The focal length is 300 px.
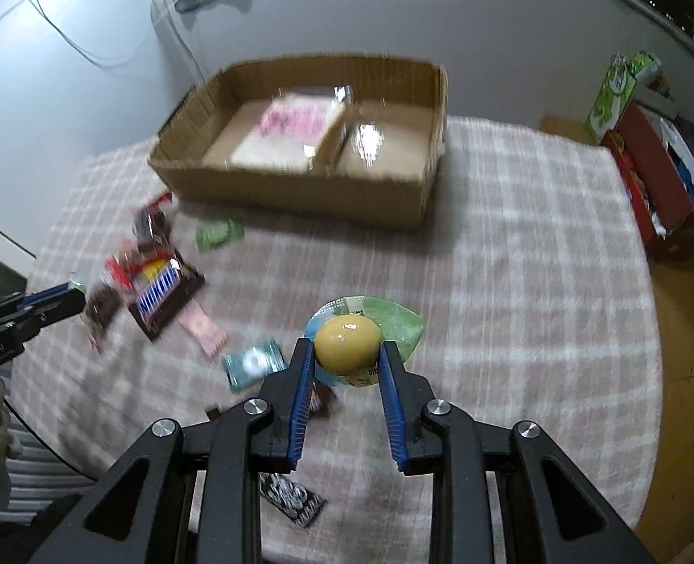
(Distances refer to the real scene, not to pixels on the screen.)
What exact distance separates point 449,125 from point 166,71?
72.8 cm

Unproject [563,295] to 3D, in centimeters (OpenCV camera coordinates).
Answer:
(17.0, 1.2, 19.4)

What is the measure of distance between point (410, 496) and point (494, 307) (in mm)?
143

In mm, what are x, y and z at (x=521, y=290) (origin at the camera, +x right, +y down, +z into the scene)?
(131, 7, 202)

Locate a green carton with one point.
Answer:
(622, 88)

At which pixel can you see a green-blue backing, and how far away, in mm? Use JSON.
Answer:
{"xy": [396, 324], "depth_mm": 130}

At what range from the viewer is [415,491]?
0.159m

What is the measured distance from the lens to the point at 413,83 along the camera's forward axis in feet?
0.842

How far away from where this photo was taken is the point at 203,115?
28.2 centimetres

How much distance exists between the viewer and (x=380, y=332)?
12.1cm

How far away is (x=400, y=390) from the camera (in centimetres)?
8.7

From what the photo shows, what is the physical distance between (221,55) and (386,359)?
841 millimetres

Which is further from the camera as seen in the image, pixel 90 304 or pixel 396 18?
pixel 396 18

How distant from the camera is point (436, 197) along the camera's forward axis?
0.242m

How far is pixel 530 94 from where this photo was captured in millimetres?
559

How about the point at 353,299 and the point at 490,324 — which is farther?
the point at 490,324

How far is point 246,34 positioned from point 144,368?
74.0cm

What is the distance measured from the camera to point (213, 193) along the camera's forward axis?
251 mm

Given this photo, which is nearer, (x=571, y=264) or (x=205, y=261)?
(x=571, y=264)
